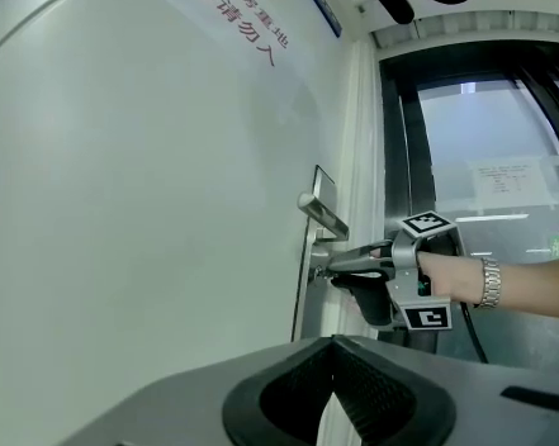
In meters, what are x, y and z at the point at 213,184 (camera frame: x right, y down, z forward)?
(-0.071, -0.042, 0.209)

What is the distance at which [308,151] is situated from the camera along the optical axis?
1.122ft

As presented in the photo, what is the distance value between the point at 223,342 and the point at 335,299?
22.0 centimetres

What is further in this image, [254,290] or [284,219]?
[284,219]

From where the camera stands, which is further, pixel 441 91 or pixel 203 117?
pixel 441 91

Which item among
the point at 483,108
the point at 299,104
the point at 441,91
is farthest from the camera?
the point at 441,91

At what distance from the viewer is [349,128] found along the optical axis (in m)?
0.463

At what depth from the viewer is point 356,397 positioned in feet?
0.213

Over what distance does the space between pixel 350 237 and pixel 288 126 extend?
0.241 m

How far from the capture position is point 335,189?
1.296 ft

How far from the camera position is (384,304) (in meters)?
0.210

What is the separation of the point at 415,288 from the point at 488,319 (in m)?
0.620

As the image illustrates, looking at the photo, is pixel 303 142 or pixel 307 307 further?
pixel 303 142

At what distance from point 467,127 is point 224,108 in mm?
1035

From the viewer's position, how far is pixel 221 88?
0.218m

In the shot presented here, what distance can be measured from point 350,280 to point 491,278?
18.2 cm

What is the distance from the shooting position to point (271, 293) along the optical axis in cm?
25.0

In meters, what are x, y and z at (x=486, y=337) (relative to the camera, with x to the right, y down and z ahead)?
(0.664, 0.376, 0.327)

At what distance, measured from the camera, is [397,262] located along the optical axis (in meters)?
0.190

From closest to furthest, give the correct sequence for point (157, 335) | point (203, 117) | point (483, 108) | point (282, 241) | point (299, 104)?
point (157, 335) → point (203, 117) → point (282, 241) → point (299, 104) → point (483, 108)

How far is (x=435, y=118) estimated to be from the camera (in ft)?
2.341

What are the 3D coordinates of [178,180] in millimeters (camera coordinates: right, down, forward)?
(-98, -41, 182)

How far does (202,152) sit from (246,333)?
209 millimetres
